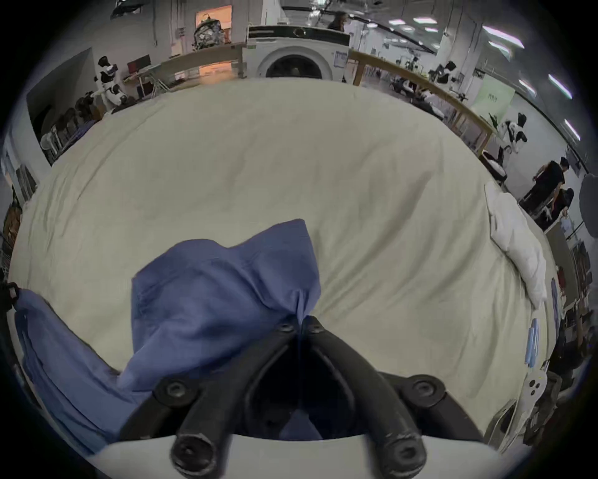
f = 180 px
Between pixel (373, 316) and pixel (363, 184), which is nearer the lens? Pixel (373, 316).
Looking at this photo, is pixel (285, 154) farther from the camera than pixel (180, 108)? No.
Seen from the camera, which is farther off, pixel (328, 242) or pixel (188, 108)? Pixel (188, 108).
At what distance from the camera does pixel (362, 243) appear? No need to be exact. Approx. 140 mm.
